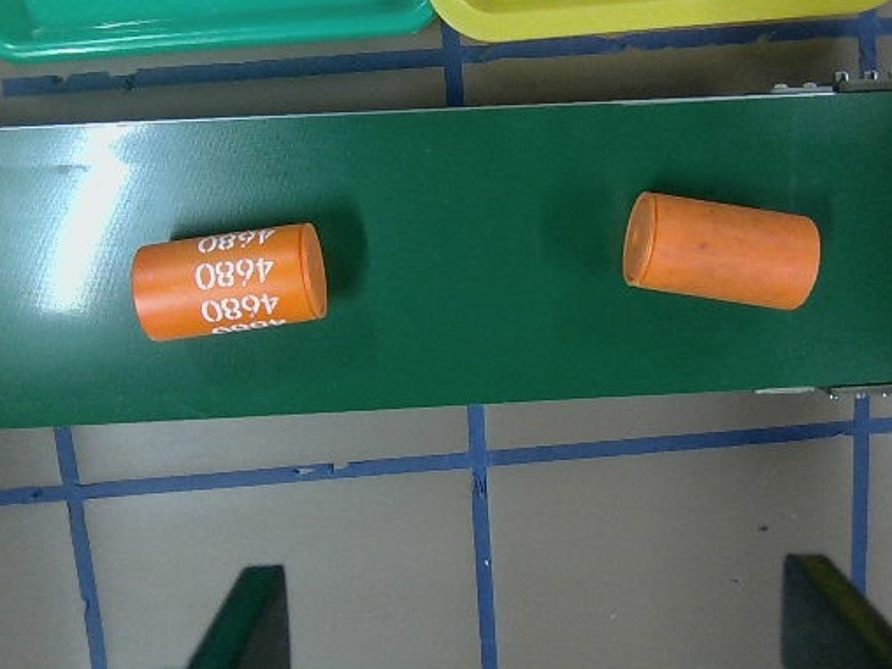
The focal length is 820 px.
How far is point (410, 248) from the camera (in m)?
0.40
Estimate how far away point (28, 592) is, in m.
0.50
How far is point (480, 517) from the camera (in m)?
0.51
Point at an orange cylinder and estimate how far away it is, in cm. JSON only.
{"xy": [694, 248], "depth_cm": 38.3}
